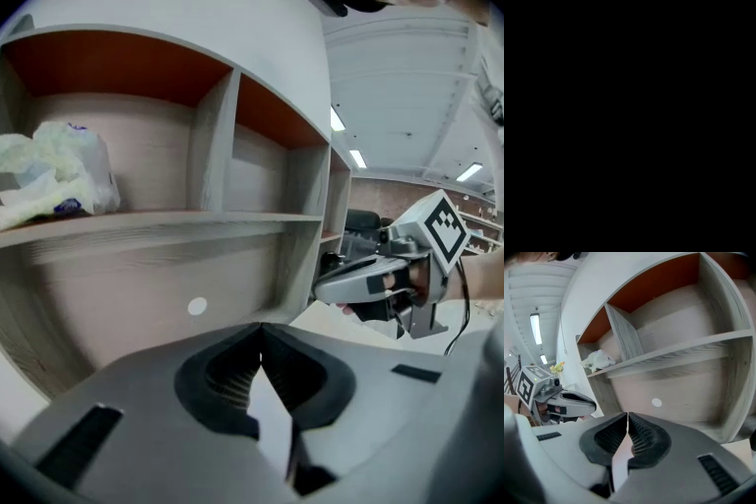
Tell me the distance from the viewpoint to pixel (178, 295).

304 mm.

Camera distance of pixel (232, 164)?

307 mm.

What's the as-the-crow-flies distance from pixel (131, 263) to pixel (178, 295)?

120 mm.

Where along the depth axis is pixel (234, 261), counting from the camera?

387 mm.

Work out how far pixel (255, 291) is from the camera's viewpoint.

479 mm.

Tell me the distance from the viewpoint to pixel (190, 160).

236 mm.

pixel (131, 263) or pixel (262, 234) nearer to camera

Pixel (131, 263).

